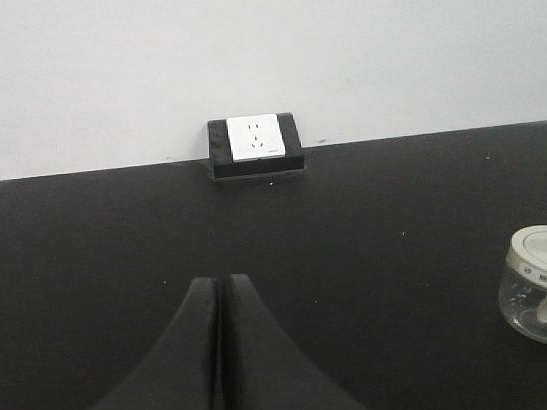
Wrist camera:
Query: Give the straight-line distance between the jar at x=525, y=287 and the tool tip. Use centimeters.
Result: 39.3 cm.
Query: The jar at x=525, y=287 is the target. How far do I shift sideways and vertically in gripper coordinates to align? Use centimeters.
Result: 26.1 cm right, then 16.0 cm down.
